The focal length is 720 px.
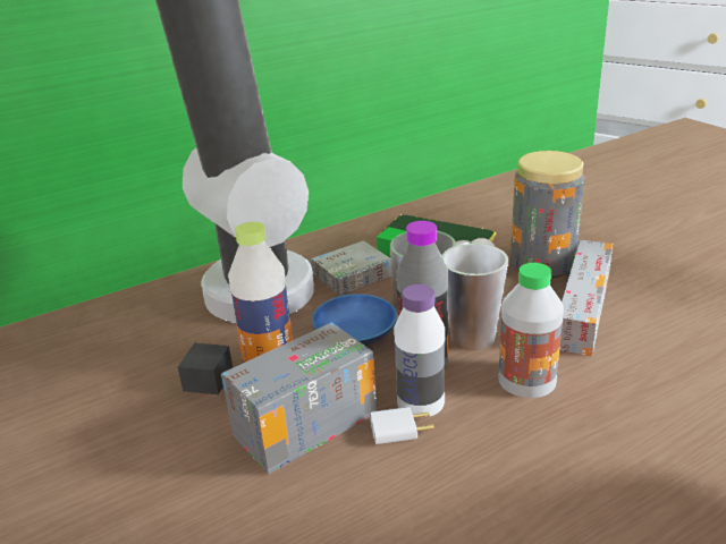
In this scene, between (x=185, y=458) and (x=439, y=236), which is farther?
(x=439, y=236)

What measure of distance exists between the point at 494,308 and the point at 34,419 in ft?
1.65

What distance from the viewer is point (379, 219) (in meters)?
1.13

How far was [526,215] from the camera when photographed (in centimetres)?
90.8

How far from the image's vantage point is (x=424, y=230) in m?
0.71

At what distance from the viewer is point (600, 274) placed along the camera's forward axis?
2.814ft

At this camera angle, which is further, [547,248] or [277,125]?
[277,125]

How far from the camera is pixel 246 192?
806mm

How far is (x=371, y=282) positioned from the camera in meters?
0.95

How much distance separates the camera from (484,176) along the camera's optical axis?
1579mm

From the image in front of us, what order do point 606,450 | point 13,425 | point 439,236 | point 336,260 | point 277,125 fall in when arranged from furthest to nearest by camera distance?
point 277,125, point 336,260, point 439,236, point 13,425, point 606,450

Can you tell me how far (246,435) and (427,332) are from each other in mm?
196

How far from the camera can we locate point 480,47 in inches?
56.32

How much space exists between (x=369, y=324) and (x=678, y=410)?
35.0 centimetres

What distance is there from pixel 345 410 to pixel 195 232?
669mm

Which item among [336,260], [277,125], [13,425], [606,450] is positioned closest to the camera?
[606,450]

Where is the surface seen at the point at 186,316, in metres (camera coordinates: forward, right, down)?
(0.911, -0.224, 0.057)

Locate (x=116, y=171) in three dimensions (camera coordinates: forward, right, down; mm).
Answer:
(1154, -397, -162)

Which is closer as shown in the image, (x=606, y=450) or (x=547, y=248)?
(x=606, y=450)

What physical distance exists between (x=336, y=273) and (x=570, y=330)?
307 millimetres

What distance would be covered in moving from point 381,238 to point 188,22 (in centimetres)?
39.7

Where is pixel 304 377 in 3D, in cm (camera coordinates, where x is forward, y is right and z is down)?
(66.1, -5.4, 9.8)

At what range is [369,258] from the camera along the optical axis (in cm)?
96.4
